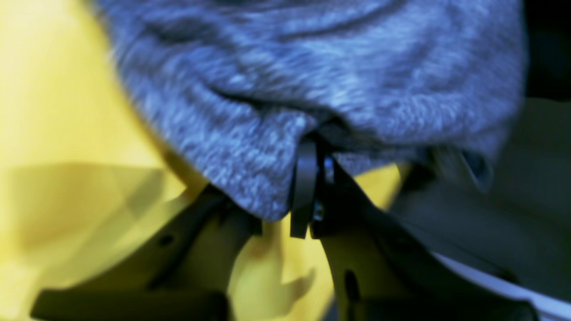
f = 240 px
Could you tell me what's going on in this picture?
A close-up, blurry view shows dark gripper fingers at a bunched piece of blue-grey fabric above a bright yellow surface.
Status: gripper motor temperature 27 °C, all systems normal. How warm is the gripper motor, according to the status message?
27 °C
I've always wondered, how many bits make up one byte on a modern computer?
Eight bits
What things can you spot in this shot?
I can see a blue-grey fabric, dark gripper fingers, a yellow surface and a dark, blurry background.
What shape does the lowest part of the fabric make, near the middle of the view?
It narrows downward into a rounded point, roughly like a V.
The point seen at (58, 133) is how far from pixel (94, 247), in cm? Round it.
4
